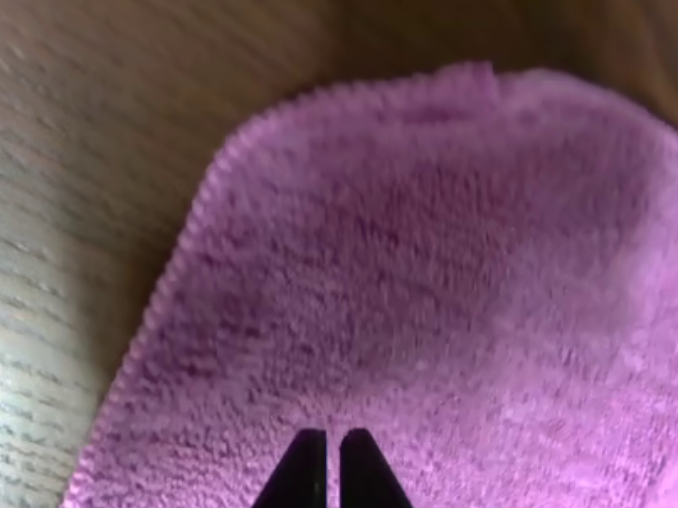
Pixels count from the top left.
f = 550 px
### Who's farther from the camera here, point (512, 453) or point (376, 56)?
Point (512, 453)

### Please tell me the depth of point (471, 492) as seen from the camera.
About 132 mm

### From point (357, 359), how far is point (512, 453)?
About 52 mm

